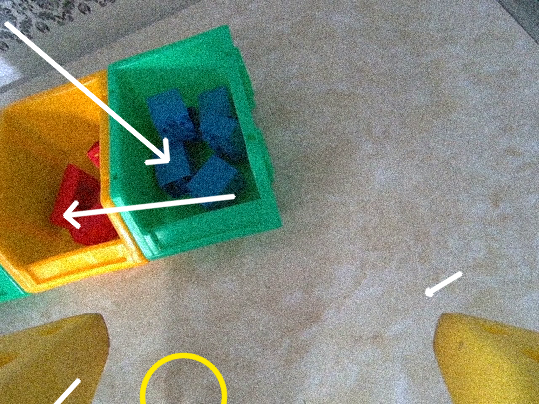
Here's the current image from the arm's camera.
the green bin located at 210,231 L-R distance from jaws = Left by 1.9 inches.
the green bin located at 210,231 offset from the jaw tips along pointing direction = 6.7 inches.
